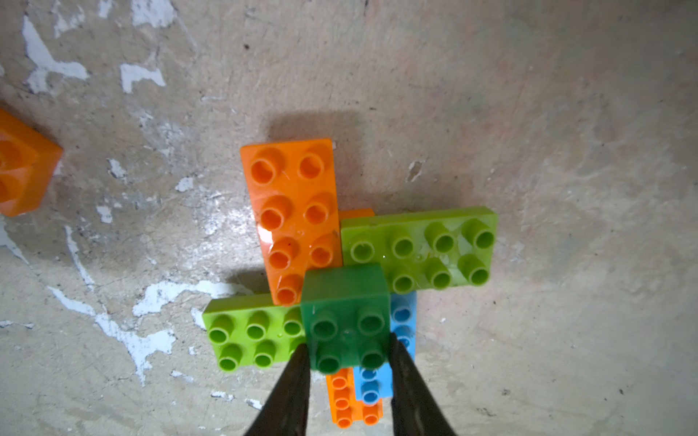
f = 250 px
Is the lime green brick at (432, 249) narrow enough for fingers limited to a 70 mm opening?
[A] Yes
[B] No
[A]
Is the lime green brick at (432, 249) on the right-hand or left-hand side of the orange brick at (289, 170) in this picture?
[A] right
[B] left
[A]
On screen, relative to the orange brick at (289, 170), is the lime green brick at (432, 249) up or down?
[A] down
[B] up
[A]
